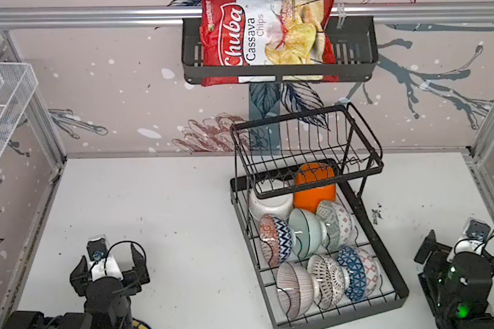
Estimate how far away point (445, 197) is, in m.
1.140
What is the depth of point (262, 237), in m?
1.020
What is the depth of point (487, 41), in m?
1.019
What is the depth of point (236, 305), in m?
0.934
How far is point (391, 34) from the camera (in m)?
1.001
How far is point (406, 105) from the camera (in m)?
1.173
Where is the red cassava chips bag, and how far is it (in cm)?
(236, 31), 89.6 cm
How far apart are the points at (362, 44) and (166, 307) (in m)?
0.706
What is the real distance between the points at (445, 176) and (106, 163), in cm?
93.9
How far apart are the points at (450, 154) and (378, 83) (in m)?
0.317
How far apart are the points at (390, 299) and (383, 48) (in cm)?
57.5
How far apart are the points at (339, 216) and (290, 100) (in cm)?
37.1
